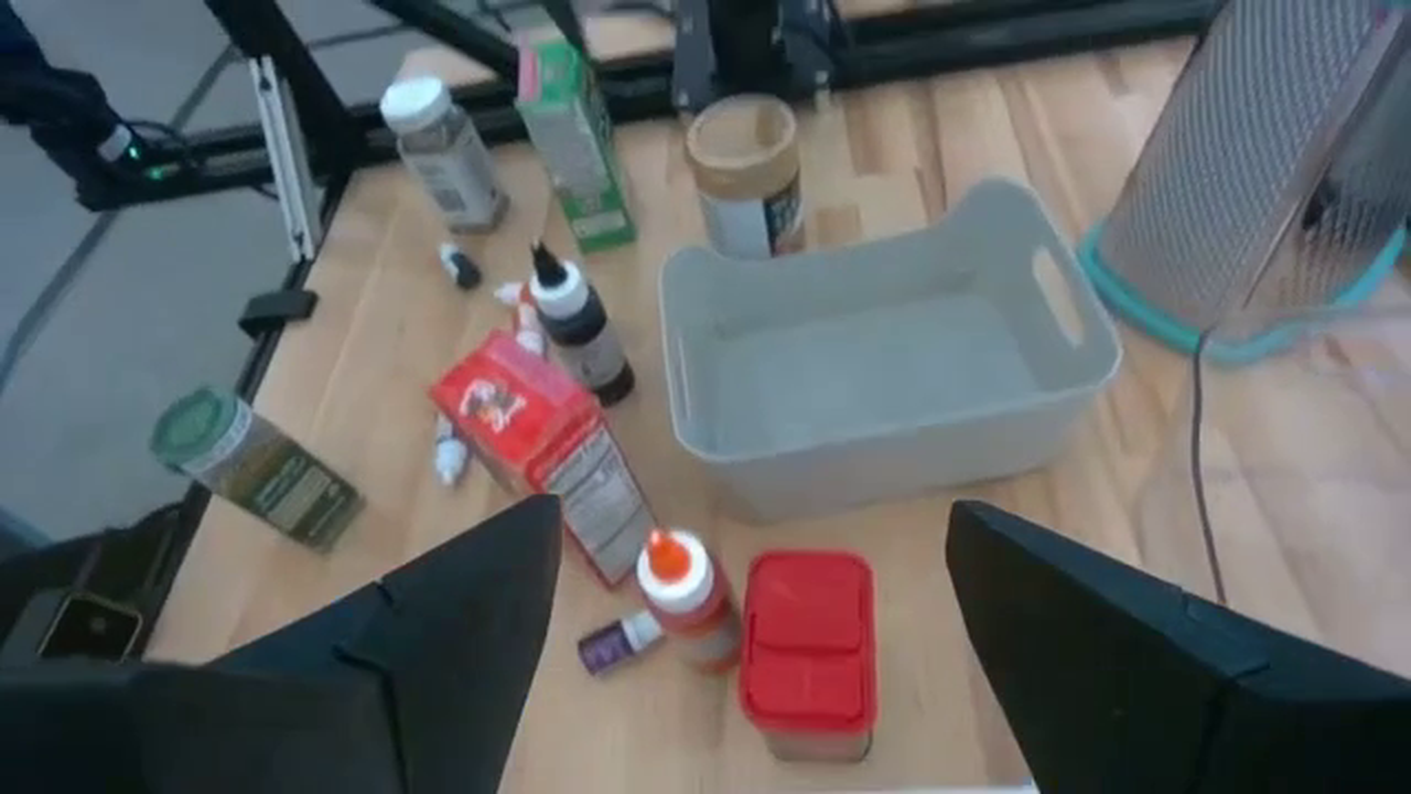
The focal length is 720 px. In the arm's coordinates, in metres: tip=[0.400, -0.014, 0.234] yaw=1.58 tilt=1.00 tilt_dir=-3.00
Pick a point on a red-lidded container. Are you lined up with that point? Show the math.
Red-lidded container: at (810, 647)
Going straight down, the gripper lands at: (827, 741)
Error right in the image: about -0.003 m
Error up in the image: about 0.029 m
Image right, in the arm's axes = (cos(yaw), sin(yaw)) = (cos(1.58), sin(1.58)) = (-0.009, 1.000)
Image up, in the arm's axes = (-sin(yaw), cos(yaw)) = (-1.000, -0.009)
Move = error right * image right + error up * image up = -0.003 * (-0.009, 1.000) + 0.029 * (-1.000, -0.009) = (-0.029, -0.003) m
Target = tip + move = (0.400, -0.014) + (-0.029, -0.003) = (0.371, -0.017) m
Distance to move = sqrt((-0.029)^2 + (-0.003)^2) = 0.029 m
Lined up (within 0.02 m)? 0.029 >= 0.02, so no
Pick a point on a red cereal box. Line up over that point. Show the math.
Red cereal box: at (525, 417)
Going straight down, the gripper lands at: (827, 741)
Error right in the image: about -0.106 m
Error up in the image: about 0.112 m
Image right, in the arm's axes = (cos(yaw), sin(yaw)) = (cos(1.58), sin(1.58)) = (-0.009, 1.000)
Image up, in the arm's axes = (-sin(yaw), cos(yaw)) = (-1.000, -0.009)
Move = error right * image right + error up * image up = -0.106 * (-0.009, 1.000) + 0.112 * (-1.000, -0.009) = (-0.111, -0.107) m
Target = tip + move = (0.400, -0.014) + (-0.111, -0.107) = (0.289, -0.121) m
Distance to move = sqrt((-0.111)^2 + (-0.107)^2) = 0.154 m
Lined up already (within 0.02 m)? 0.154 >= 0.02, so no
